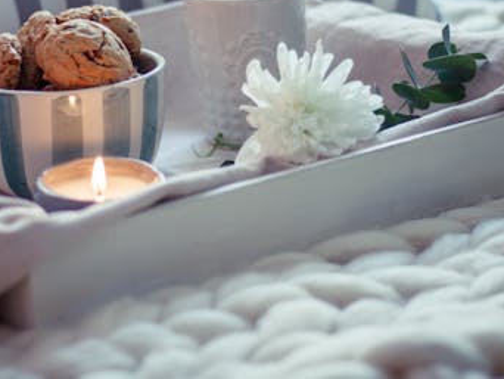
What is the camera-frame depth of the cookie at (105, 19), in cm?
102.6
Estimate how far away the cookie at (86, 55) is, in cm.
97.5
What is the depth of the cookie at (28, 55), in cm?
99.8
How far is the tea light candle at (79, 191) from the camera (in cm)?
93.4
